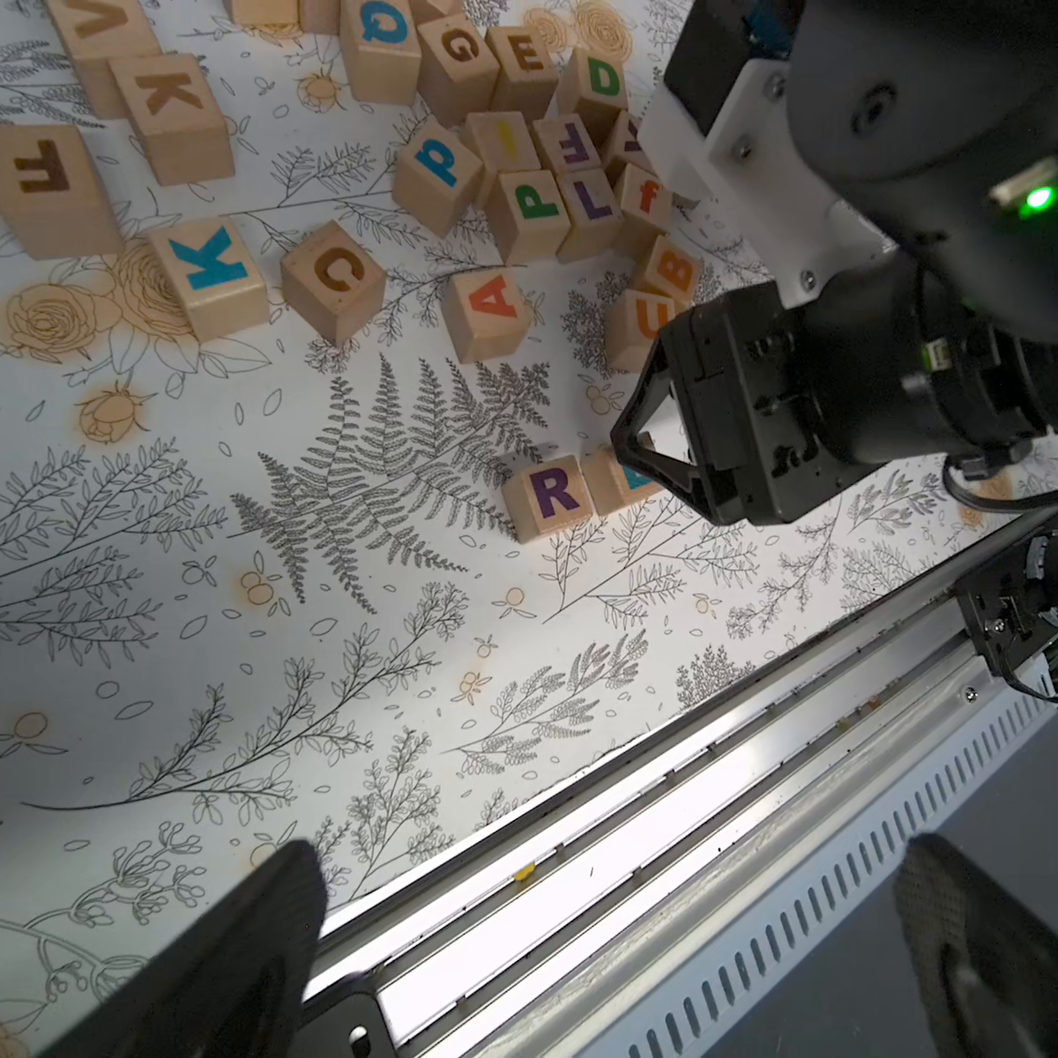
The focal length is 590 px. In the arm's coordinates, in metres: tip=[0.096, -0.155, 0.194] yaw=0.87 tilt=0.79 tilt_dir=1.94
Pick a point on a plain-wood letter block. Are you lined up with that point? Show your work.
Plain-wood letter block: at (34, 160)
Where the gripper would land if it went straight down: (418, 734)
Error right in the picture ≈ -0.146 m
Error up in the picture ≈ 0.191 m
Picture right, in the arm's axes = (cos(yaw), sin(yaw)) = (cos(0.87), sin(0.87)) = (0.645, 0.764)
Picture up, in the arm's axes = (-sin(yaw), cos(yaw)) = (-0.764, 0.645)
Move = error right * picture right + error up * picture up = -0.146 * (0.645, 0.764) + 0.191 * (-0.764, 0.645) = (-0.240, 0.012) m
New position = tip + move = (0.096, -0.155) + (-0.240, 0.012) = (-0.144, -0.143) m
Distance to move = sqrt((-0.240)^2 + 0.012^2) = 0.240 m
Lined up (within 0.02 m)? 0.240 >= 0.02, so no
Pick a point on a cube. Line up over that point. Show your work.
Cube: at (204, 258)
Where the gripper would land if it went straight down: (418, 734)
Error right in the picture ≈ -0.093 m
Error up in the picture ≈ 0.170 m
Picture right, in the arm's axes = (cos(yaw), sin(yaw)) = (cos(0.87), sin(0.87)) = (0.645, 0.764)
Picture up, in the arm's axes = (-sin(yaw), cos(yaw)) = (-0.764, 0.645)
Move = error right * picture right + error up * picture up = -0.093 * (0.645, 0.764) + 0.170 * (-0.764, 0.645) = (-0.190, 0.039) m
New position = tip + move = (0.096, -0.155) + (-0.190, 0.039) = (-0.094, -0.116) m
Distance to move = sqrt((-0.190)^2 + 0.039^2) = 0.194 m
Lined up to begin with (within 0.02 m)? 0.194 >= 0.02, so no
